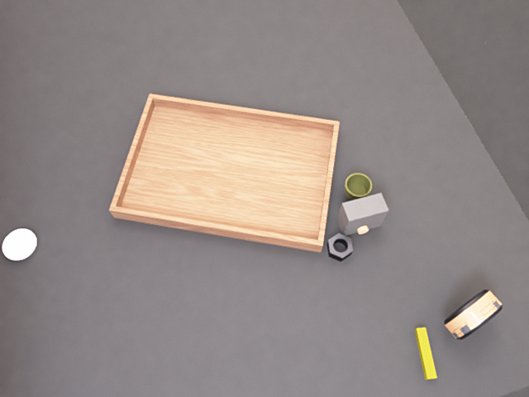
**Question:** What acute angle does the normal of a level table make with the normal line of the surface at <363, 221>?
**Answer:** 89 deg

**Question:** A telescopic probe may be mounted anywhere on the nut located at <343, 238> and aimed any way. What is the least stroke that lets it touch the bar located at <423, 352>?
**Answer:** 6.1 inches

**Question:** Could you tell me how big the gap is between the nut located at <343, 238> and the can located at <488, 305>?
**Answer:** 6.9 inches

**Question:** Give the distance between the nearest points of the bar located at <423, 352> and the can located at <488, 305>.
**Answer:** 1.1 inches

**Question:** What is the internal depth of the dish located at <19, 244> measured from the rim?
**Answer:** 0.3 inches

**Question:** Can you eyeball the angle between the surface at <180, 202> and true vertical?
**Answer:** 90 deg

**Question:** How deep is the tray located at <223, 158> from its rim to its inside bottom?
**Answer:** 0.9 inches

